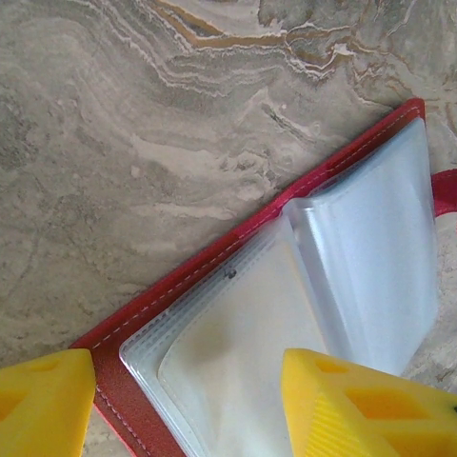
[request] how much to move the arm left or right and up or down so it lines up with the holder at pixel (186,278)
[reply] 0 mm left, 13 mm up
[request] What's the remaining forward stroke to the holder at pixel (186,278)?
A. 10 mm
B. 21 mm
[reply] B
